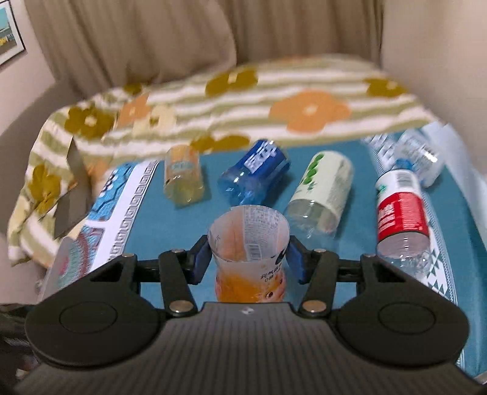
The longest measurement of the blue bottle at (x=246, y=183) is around 9.8 cm.
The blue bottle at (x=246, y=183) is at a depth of 26.9 cm.
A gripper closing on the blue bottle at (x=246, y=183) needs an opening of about 5.1 cm.
